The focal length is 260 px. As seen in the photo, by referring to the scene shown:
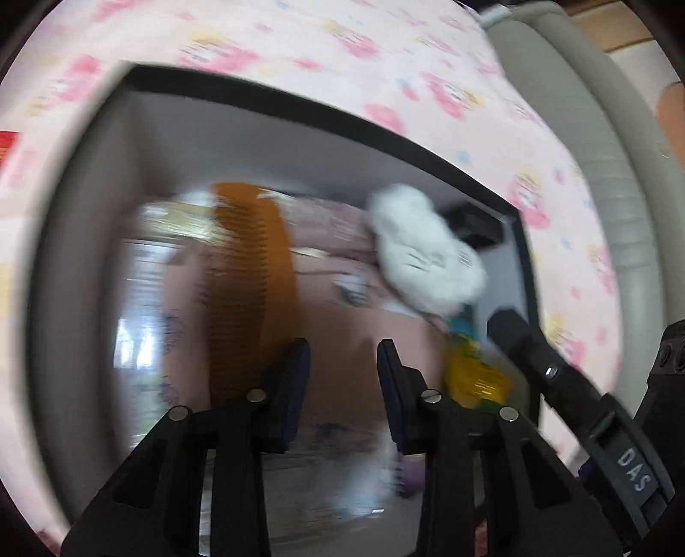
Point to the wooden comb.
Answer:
(253,283)

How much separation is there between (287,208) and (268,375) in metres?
0.095

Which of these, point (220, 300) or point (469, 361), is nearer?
point (220, 300)

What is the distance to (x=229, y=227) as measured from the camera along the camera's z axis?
0.126 meters

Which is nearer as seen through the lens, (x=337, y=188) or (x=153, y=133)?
(x=153, y=133)

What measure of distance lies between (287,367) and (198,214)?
0.098 m

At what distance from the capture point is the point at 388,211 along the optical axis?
0.139 meters

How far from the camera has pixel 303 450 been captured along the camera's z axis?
4.72 inches

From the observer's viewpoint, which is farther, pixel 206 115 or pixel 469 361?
pixel 469 361

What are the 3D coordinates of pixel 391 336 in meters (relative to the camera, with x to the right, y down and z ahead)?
(0.032, 0.036, 0.160)

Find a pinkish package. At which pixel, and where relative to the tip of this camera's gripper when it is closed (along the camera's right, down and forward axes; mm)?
(343, 317), offset (1, -13, 18)

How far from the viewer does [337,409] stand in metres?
0.134

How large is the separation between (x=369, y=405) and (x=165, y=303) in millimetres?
126

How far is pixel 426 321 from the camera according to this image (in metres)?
0.179

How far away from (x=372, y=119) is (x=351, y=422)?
0.865 feet

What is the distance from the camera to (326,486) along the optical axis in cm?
11.9

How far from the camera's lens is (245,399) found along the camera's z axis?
0.075 metres

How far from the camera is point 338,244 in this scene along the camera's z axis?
0.159 metres

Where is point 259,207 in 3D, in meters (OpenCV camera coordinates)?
(-0.045, -0.039, 0.135)
